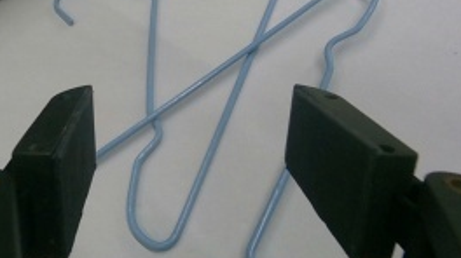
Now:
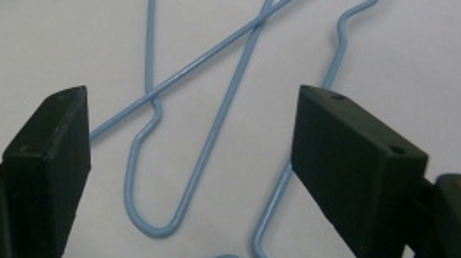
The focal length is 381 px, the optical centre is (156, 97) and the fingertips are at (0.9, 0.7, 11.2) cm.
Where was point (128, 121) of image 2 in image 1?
[130, 141]
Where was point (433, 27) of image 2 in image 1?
[413, 52]
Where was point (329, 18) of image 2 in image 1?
[317, 44]
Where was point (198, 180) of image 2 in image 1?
[196, 196]
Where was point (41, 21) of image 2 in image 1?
[48, 49]
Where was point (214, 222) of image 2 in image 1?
[212, 236]
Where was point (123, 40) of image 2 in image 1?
[125, 67]
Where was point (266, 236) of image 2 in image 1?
[260, 247]
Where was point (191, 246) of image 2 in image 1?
out of view
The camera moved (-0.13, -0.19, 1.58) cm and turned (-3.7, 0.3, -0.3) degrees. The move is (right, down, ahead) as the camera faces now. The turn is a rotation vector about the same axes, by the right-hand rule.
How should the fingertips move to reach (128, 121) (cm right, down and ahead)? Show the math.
Same point in image 1: (130, 141)
Lens distortion: small
Without the rotation = (130, 141) rotated by (3.7, -0.3, 0.3) degrees = (128, 116)
Disparity in y = 116 - 121 = -5 px, too small to triangulate
Depth by eye ≈ 23.0 cm
Right of the camera = (x - centre x) × depth / focal length = (128 - 156) × 23.0 / 381 = -1.7 cm
Down from the camera = (y - centre y) × depth / focal length = (121 - 97) × 23.0 / 381 = 1.4 cm
From the fingertips = (right, down, depth) - fingertips = (-1.7, 1.4, 23.0) - (0.9, 0.7, 11.2) = (-2.6, 0.7, 11.8) cm
Would the fingertips close on that exact spot? no
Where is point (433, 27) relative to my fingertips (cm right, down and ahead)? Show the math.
Same point in image 1: (413, 52)
Lens distortion: small, but the shift is too small to rely on once the turn is undone
Depth by eye ≈ 22.1 cm
Right of the camera ≈ 16.3 cm
Down from the camera ≈ -4.1 cm
From the fingertips = (right, down, depth) - fingertips = (16.3, -4.1, 22.1) - (0.9, 0.7, 11.2) = (15.4, -4.8, 10.9) cm
Would the fingertips close on that exact spot? no
